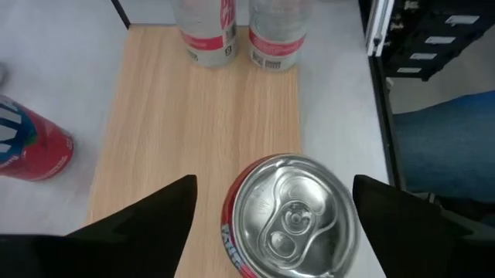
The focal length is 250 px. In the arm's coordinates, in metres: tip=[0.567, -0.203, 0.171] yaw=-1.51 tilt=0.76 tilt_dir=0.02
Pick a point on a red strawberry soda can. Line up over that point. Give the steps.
Red strawberry soda can: pixel (290, 216)
Where the gripper would land: (272, 186)
Error right in the picture ≈ 0.007 m
Error up in the picture ≈ -0.013 m
Picture right, in the arm's axes = (cos(yaw), sin(yaw)) = (cos(-1.51), sin(-1.51)) = (0.061, -0.998)
Picture up, in the arm's axes = (-sin(yaw), cos(yaw)) = (0.998, 0.061)
Move = error right * picture right + error up * picture up = 0.007 * (0.061, -0.998) + (-0.013) * (0.998, 0.061) = (-0.013, -0.008) m
Goal = tip + move = (0.567, -0.203) + (-0.013, -0.008) = (0.554, -0.211) m
Length of the move = sqrt((-0.013)^2 + (-0.008)^2) = 0.015 m
Already lined up (within 0.02 m)? 0.015 < 0.02, so yes
